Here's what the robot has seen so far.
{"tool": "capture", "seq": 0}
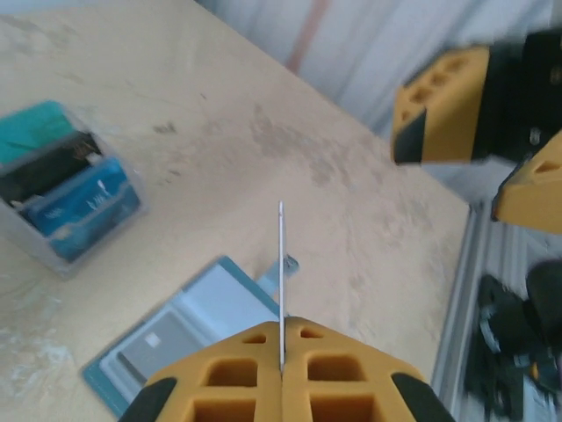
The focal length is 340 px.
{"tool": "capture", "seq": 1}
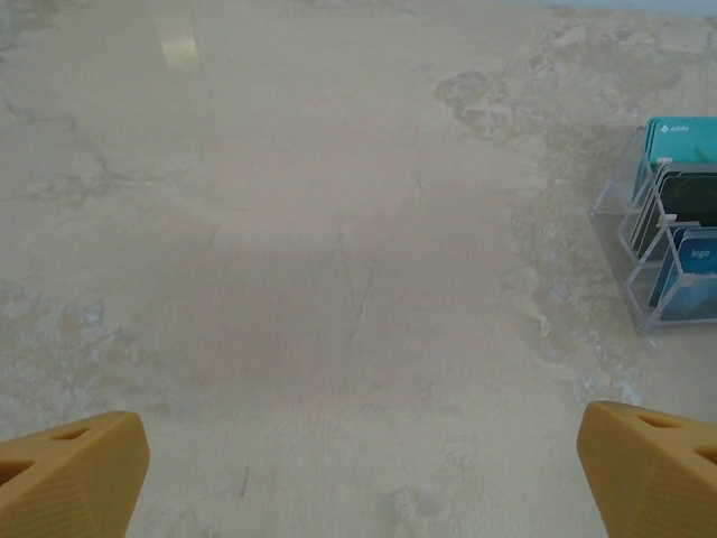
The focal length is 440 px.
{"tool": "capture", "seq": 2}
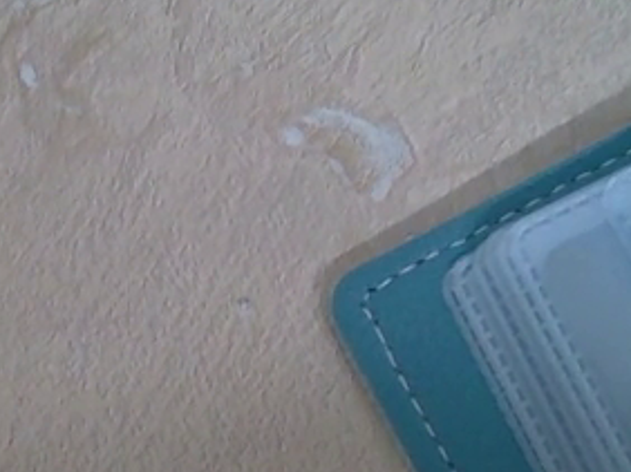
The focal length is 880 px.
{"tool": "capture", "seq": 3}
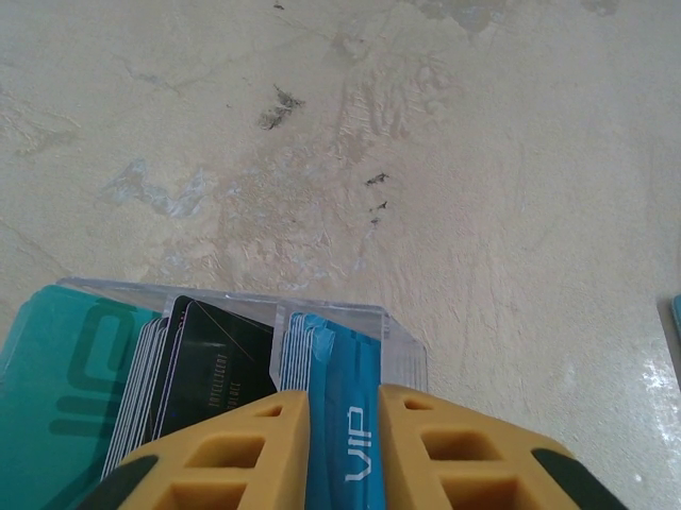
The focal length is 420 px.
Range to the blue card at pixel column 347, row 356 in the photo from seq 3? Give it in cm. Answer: 13.1 cm
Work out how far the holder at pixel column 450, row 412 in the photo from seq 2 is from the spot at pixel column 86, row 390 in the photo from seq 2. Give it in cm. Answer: 4.2 cm
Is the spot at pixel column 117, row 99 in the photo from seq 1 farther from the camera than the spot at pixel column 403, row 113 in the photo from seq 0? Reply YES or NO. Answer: YES
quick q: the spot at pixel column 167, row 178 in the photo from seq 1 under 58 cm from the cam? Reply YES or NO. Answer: YES
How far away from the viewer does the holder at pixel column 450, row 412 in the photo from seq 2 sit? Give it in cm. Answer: 9.7 cm
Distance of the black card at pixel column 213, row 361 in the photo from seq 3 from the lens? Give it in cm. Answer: 11.6 cm
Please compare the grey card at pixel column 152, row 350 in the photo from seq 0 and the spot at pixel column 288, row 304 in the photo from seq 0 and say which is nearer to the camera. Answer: The grey card at pixel column 152, row 350 in the photo from seq 0
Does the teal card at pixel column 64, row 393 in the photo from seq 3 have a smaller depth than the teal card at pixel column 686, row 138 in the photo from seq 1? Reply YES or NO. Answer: YES
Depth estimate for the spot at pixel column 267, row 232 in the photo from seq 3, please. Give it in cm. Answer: 20.2 cm
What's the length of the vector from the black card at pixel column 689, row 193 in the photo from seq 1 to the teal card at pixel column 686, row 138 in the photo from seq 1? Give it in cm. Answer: 3.9 cm
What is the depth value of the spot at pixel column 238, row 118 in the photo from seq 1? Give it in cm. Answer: 33.7 cm
